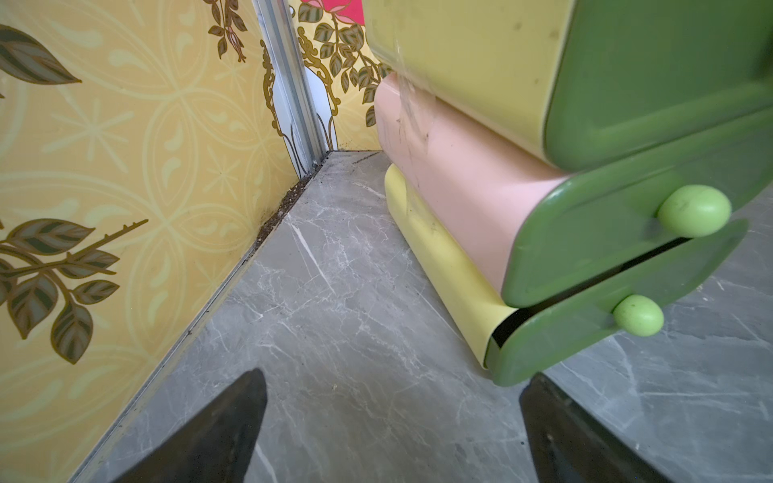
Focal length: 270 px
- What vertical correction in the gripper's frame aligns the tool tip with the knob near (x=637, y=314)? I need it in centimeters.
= 2.7 down
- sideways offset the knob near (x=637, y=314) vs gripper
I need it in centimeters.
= 15.2 to the right
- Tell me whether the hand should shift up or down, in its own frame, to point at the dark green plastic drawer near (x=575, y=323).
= down
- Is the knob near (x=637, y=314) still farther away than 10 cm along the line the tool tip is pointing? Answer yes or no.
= no
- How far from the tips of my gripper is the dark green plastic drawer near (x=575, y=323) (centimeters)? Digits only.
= 13.0
